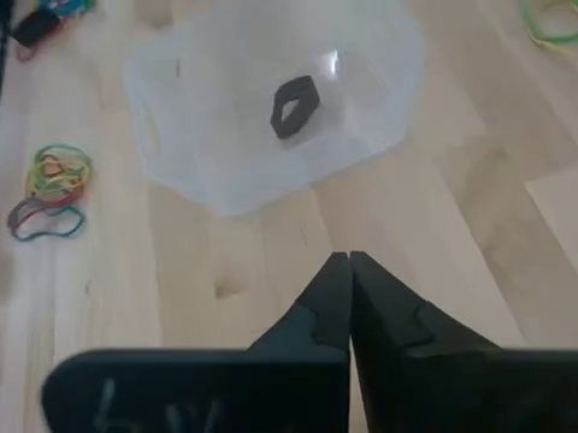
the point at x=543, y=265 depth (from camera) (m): 0.238
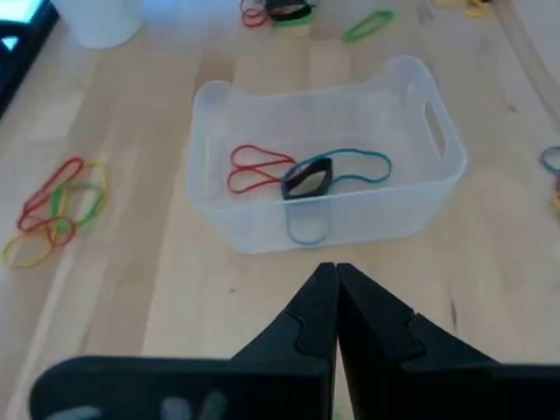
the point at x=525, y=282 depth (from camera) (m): 0.280
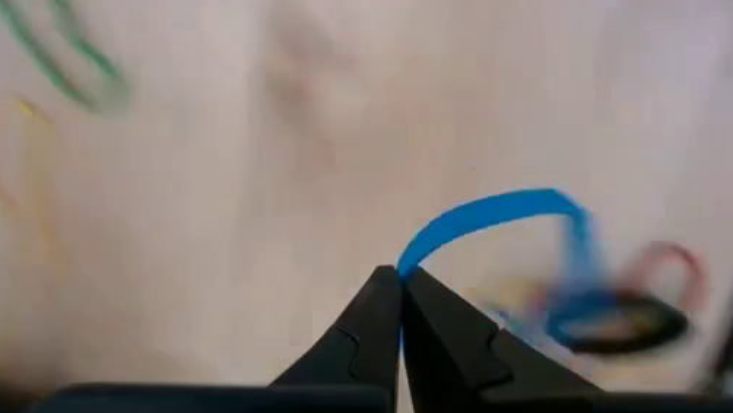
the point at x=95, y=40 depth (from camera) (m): 0.195
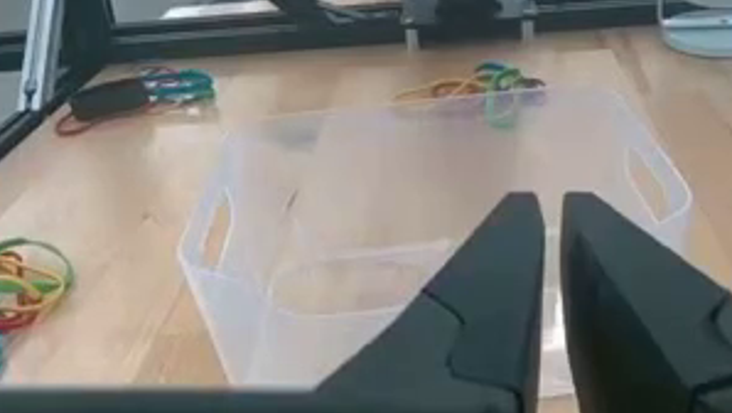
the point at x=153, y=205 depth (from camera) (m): 0.518
